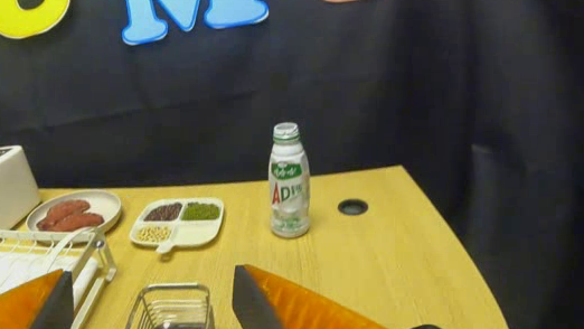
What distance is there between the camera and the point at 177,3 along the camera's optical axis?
724 mm

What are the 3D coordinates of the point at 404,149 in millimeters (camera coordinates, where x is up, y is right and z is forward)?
(37, 298, 929)

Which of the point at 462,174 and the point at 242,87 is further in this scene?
the point at 462,174

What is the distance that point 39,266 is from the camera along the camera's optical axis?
0.449 m

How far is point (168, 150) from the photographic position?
85.7 centimetres

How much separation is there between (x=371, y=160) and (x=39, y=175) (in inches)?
35.03

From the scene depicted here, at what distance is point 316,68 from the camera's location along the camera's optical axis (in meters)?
0.827

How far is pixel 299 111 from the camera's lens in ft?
2.824

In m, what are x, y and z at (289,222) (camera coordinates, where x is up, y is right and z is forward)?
(-0.102, -0.001, 0.573)

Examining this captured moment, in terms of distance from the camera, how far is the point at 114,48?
73.8cm

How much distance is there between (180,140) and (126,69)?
0.772ft

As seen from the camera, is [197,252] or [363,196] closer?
[197,252]

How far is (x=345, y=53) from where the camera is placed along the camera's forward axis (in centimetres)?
82.1

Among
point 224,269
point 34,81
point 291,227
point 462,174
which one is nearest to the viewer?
point 224,269

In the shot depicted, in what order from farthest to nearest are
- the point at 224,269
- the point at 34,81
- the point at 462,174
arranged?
the point at 462,174
the point at 34,81
the point at 224,269

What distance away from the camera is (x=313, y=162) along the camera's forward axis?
915mm

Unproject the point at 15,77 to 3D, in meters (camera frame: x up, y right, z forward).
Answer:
(0.253, -0.689, 0.711)

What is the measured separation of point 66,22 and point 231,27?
0.403 metres

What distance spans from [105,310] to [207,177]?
534 mm

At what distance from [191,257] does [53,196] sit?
0.469 m

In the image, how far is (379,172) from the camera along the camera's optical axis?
0.838 m

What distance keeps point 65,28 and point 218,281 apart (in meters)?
0.741

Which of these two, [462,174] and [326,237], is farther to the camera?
[462,174]
